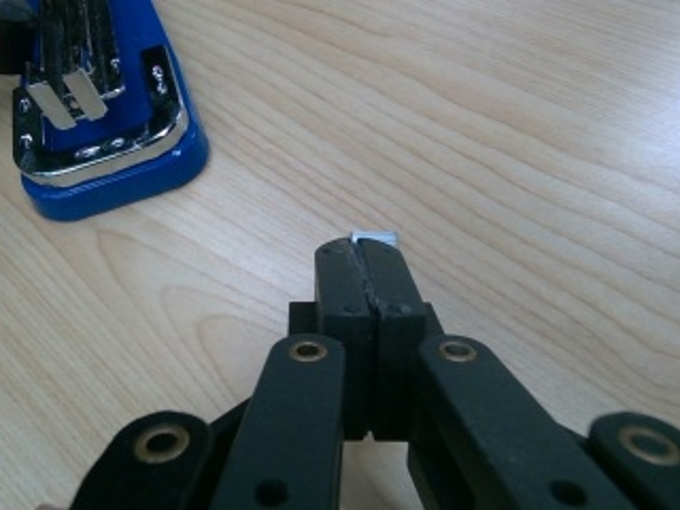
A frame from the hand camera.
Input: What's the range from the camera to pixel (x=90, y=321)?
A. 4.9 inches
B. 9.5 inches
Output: A
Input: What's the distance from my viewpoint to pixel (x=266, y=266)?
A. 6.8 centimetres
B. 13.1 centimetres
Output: B
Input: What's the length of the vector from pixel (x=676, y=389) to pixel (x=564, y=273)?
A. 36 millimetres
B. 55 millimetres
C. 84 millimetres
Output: A
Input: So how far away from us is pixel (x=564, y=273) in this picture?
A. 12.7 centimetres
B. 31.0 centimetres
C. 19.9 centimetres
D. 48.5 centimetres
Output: A
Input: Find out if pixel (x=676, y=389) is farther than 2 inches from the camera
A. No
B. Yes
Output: B
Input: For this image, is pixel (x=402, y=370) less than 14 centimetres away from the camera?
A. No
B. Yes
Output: B
